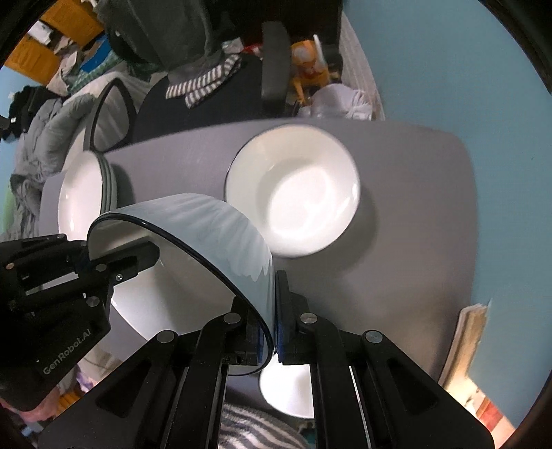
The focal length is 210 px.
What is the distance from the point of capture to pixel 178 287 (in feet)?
0.484

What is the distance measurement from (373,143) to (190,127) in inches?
19.02

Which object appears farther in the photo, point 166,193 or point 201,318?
point 166,193

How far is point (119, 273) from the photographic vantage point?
0.320ft

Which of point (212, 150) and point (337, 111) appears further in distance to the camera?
point (337, 111)

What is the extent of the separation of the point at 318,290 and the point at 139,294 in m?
0.173

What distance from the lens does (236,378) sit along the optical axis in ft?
0.743

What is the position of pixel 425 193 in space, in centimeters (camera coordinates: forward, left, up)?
(19.3, -18.3, 3.4)

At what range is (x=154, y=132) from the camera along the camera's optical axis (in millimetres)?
533

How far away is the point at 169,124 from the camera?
20.67 inches

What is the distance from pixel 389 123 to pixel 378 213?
11.3 cm

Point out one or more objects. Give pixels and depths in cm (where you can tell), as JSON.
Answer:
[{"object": "smaller white bowl", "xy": [286, 394]}, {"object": "grey table", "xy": [414, 242], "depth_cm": 19.5}]

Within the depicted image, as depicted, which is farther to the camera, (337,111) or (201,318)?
(337,111)

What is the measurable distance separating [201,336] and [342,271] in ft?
0.581

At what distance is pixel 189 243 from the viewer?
0.071 metres

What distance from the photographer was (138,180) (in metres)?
0.265

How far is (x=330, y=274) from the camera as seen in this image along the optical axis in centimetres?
21.3

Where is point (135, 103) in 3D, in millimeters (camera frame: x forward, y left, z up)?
(902, 759, 693)
